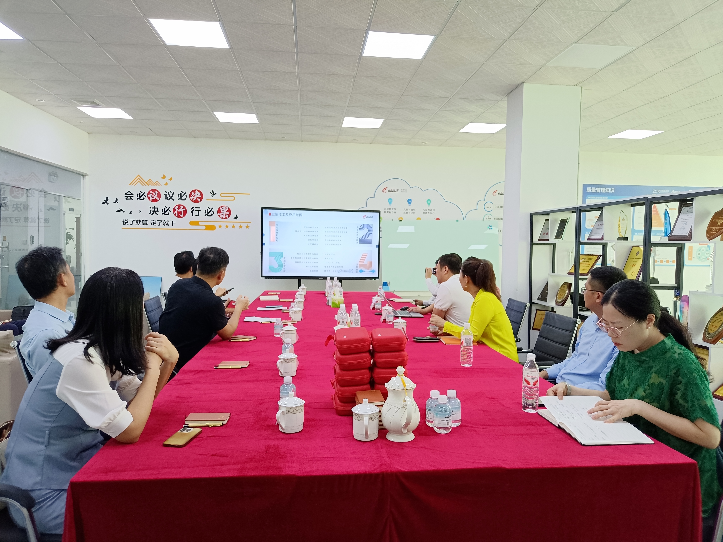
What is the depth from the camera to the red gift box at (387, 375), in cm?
218.0
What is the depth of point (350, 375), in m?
2.017
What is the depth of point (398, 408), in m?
1.741
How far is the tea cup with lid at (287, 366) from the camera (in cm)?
271.0
